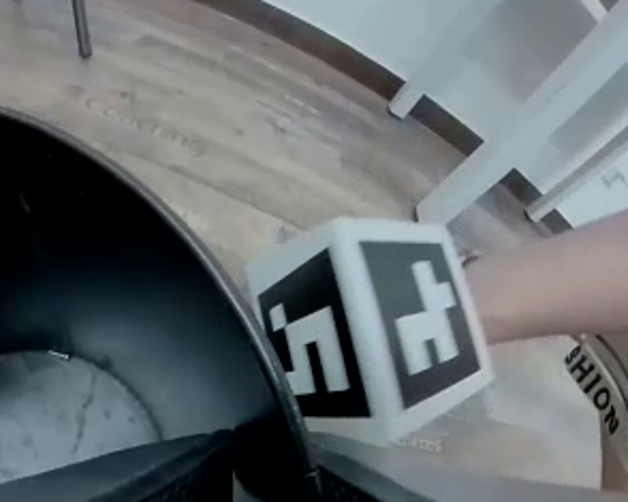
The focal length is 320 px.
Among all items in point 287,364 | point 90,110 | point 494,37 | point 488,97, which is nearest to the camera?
point 287,364

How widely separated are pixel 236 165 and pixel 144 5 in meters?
0.681

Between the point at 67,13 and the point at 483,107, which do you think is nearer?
the point at 67,13

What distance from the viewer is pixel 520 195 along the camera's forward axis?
4.212 feet

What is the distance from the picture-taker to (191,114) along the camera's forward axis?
51.7 centimetres

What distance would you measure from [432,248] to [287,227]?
1.197 feet

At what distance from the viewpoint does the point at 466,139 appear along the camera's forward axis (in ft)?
3.832

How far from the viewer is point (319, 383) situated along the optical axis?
101 millimetres

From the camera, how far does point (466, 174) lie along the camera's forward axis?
61.0 cm

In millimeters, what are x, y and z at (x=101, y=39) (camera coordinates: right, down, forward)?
(-425, -460, 528)

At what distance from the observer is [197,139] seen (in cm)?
48.7

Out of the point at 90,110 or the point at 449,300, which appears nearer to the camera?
the point at 449,300

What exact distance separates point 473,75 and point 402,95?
0.895ft

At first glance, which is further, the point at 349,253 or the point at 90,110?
the point at 90,110

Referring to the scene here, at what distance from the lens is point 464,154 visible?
120.7 cm

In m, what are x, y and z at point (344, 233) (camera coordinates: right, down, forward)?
(0.009, -0.005, 0.096)

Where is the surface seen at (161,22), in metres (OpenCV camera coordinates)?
(-0.365, -0.599, 0.681)

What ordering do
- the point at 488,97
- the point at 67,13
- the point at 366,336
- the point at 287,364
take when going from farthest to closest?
the point at 488,97, the point at 67,13, the point at 287,364, the point at 366,336

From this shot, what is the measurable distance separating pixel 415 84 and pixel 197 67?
685 millimetres

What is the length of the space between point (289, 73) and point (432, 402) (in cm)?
90.1

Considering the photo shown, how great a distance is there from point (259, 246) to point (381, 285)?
342 millimetres

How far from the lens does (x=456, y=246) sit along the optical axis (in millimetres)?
732

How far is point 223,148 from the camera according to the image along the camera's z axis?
0.504 metres
